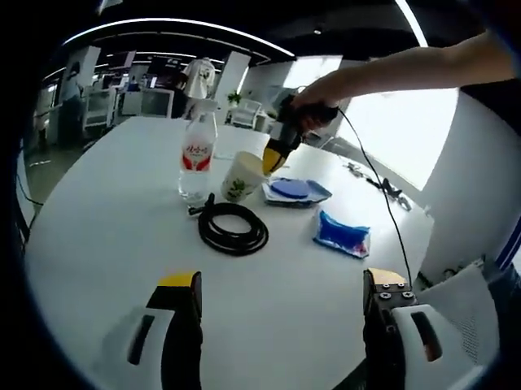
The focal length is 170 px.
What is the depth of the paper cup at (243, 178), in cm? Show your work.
Real size ≈ 6.2 cm
Edges: (228, 171), (258, 185)
Size in the image = √((258 - 228)² + (185 - 171)²) = 33 px
Depth = focal length × real size / size in the image = 170 × 6.2 / 33 = 31.9 cm
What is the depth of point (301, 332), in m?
0.154
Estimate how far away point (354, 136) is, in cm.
252.5
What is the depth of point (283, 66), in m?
3.815
